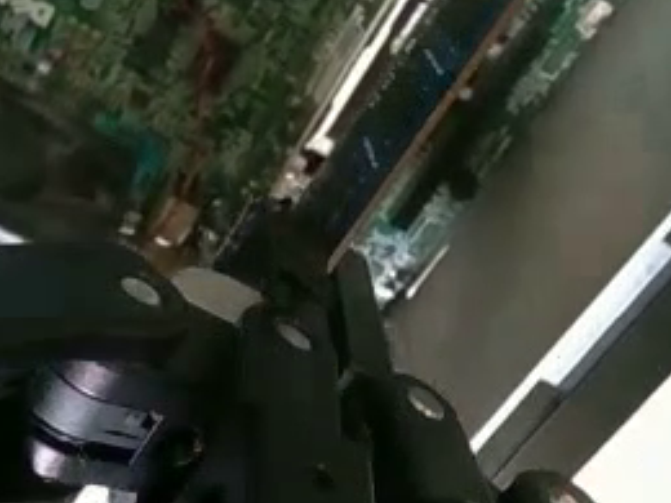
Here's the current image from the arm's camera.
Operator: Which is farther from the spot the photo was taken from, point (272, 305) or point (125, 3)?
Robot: point (125, 3)
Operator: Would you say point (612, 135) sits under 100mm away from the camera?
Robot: no
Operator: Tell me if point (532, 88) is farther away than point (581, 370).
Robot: yes
